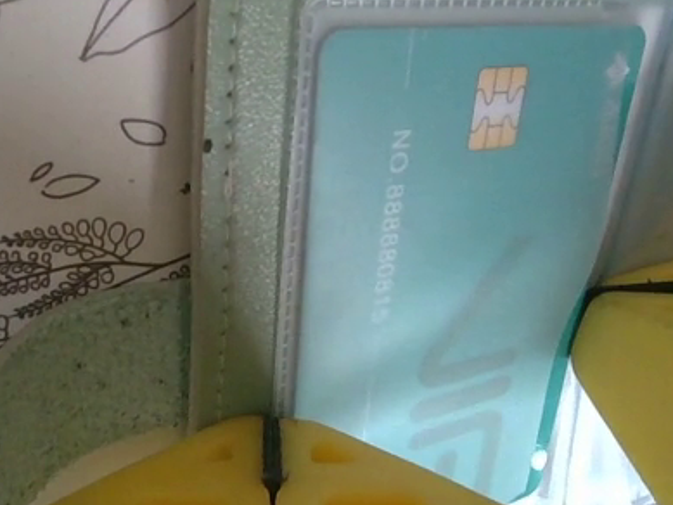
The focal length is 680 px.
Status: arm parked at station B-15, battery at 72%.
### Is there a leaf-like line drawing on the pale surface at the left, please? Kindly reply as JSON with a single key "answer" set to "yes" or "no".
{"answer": "yes"}

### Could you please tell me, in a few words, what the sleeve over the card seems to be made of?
Clear, flexible plastic

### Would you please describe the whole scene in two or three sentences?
A teal card with a chip and a printed number sits in a see-through pocket of a pale green holder with stitched edges. Yellow gripper fingers show at the bottom and right of the photo. On the left is a pale surface with dark plant drawings and a speckled green area.

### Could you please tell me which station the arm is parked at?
The arm is parked at station B-15.

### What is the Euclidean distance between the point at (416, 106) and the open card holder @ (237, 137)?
2.4 centimeters.

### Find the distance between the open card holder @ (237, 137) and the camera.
7.5 centimeters.

